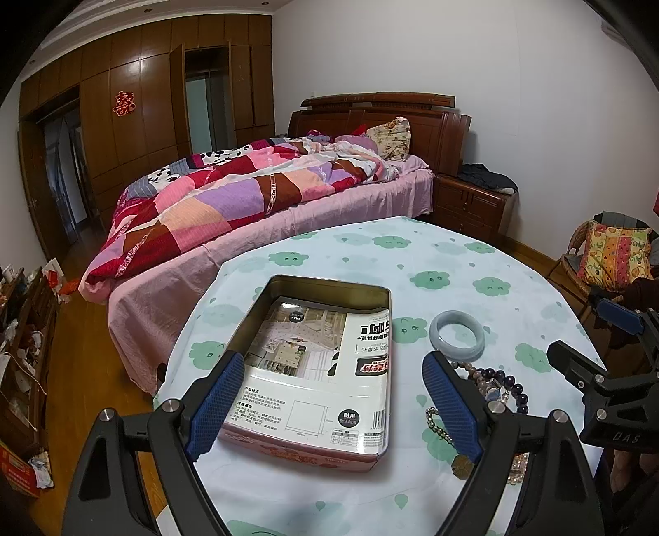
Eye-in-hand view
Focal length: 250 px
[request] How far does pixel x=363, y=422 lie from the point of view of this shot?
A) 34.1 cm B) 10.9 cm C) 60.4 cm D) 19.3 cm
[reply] D
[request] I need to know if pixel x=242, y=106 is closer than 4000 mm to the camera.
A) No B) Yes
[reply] B
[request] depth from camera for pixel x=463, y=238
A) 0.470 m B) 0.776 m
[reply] A
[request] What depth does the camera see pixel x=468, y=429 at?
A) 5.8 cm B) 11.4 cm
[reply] A
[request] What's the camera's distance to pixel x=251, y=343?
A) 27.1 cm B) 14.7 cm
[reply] A
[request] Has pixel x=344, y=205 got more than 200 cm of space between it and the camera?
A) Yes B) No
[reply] B
